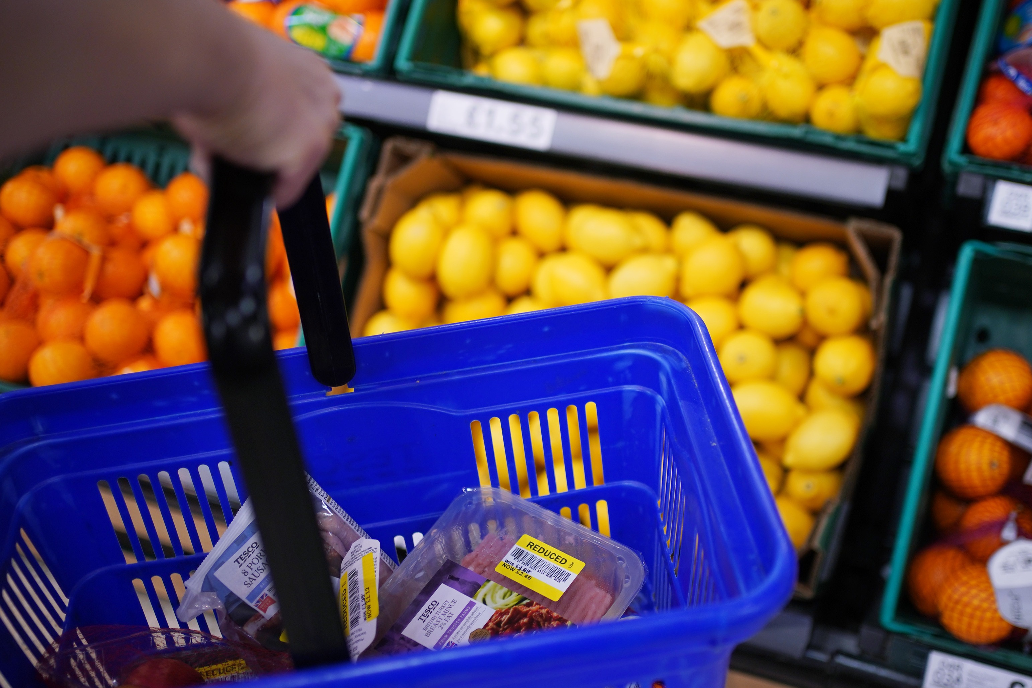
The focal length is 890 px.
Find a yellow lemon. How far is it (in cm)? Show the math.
Position in the image: (767, 409)
Edge pixels: (733, 388), (795, 425)
Size in pixels = √((795 - 733)² + (425 - 388)²) = 72 px
True size ≈ 7.1 cm
Depth = focal length × true size / size in pixels = 890 × 7.1 / 72 = 87.8 cm
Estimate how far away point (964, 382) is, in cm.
88.8
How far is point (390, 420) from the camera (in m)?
0.551
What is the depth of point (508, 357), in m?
0.550
